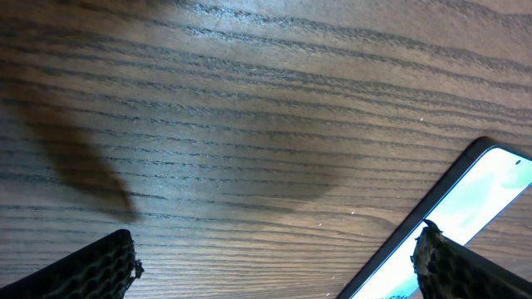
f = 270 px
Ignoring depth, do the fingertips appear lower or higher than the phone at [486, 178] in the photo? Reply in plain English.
In the photo, the fingertips appear lower than the phone at [486, 178].

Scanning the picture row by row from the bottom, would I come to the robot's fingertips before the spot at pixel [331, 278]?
No.

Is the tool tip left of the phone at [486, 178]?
Yes.

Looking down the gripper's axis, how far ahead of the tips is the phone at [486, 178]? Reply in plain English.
Along the tool axis, the phone at [486, 178] sits beyond the tool tip by 62 millimetres.

